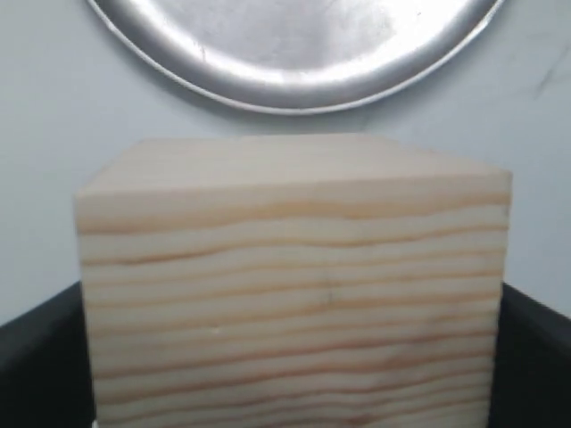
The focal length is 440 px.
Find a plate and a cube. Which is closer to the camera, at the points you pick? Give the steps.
Plate: at (294, 53), depth: about 24.7 cm
Cube: at (294, 267), depth: about 7.2 cm
Comparison: 7.2 < 24.7
Closer: cube
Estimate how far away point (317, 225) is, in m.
0.071
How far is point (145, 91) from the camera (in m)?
0.250
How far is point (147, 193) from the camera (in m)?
0.066
